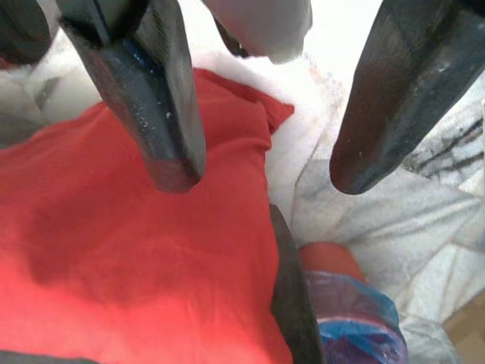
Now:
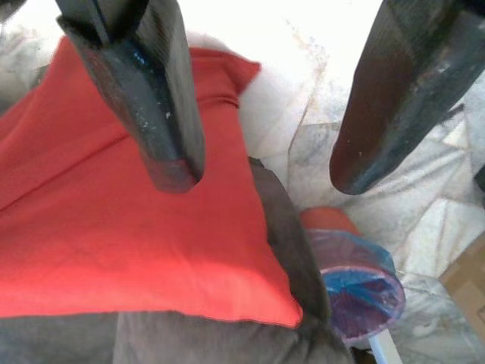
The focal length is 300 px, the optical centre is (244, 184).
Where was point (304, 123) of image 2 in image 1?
[314, 157]
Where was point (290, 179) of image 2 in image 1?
[295, 212]
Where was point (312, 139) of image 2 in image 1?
[322, 174]
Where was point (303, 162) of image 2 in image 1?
[310, 197]
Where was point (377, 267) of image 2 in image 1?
[379, 321]
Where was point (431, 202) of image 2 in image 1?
[441, 247]
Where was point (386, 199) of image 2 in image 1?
[393, 240]
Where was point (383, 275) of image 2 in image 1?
[385, 330]
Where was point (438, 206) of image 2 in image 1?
[447, 252]
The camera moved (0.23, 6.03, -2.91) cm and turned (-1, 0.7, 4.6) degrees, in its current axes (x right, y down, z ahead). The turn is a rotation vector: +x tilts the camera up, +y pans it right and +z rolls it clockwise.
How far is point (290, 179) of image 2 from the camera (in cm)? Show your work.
In image 1: (295, 212)
Lens distortion: small
With the camera's turn undone = (295, 212) rotated by (1, -0.7, -4.6) degrees = (293, 203)
Disparity in y = 203 − 179 = 24 px
Pixels from centre = 203 − 184 = 19 px
Depth = (focal length × move down − pixels from centre × move ahead) ÷ disparity = (300 × 6.03 − 19 × (-2.91)) ÷ 24 = (1809 − (-55.29)) ÷ 24 = 1864.29 ÷ 24 = 77.7 cm
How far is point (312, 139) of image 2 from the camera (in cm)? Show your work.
In image 1: (322, 174)
Lens distortion: small
With the camera's turn undone = (322, 174) rotated by (1, -0.7, -4.6) degrees = (317, 163)
Disparity in y = 163 − 139 = 24 px
Pixels from centre = 163 − 184 = -21 px
Depth = (focal length × move down − pixels from centre × move ahead) ÷ disparity = (300 × 6.03 − (-21) × (-2.91)) ÷ 24 = (1809 − 61.11) ÷ 24 = 1747.89 ÷ 24 = 72.8 cm
